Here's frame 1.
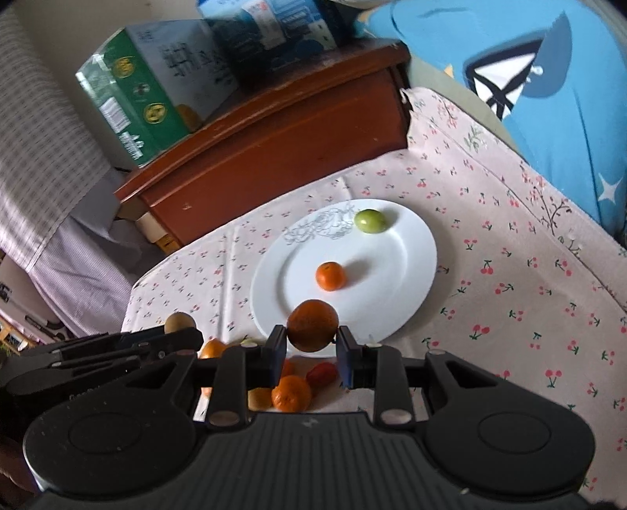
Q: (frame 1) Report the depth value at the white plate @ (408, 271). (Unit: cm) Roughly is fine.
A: around 27 cm
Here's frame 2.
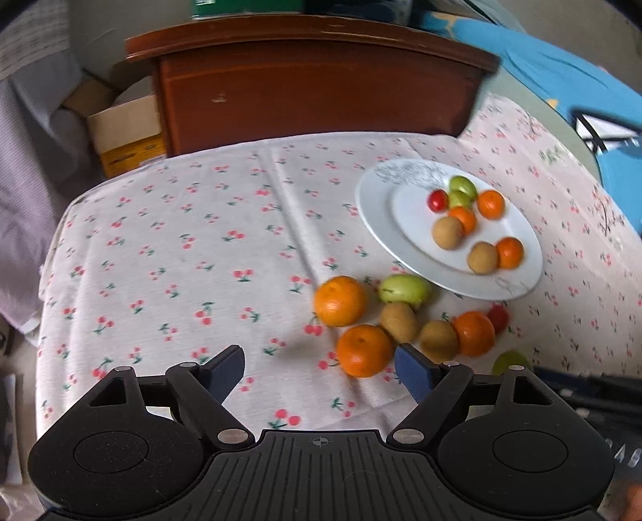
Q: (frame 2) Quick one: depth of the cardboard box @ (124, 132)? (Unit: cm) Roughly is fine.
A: around 35 cm
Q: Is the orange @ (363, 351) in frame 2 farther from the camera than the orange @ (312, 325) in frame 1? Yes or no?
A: yes
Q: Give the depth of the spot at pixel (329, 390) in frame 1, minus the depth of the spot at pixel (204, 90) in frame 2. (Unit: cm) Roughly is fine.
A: -4 cm
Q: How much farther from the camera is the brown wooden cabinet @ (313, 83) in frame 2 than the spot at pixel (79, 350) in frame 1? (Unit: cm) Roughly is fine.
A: 14 cm
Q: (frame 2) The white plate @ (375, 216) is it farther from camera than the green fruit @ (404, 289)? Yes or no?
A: yes
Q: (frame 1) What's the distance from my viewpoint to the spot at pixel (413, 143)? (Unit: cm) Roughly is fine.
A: around 38 cm
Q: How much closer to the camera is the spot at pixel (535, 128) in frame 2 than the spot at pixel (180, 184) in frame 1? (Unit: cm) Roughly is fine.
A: 12 cm
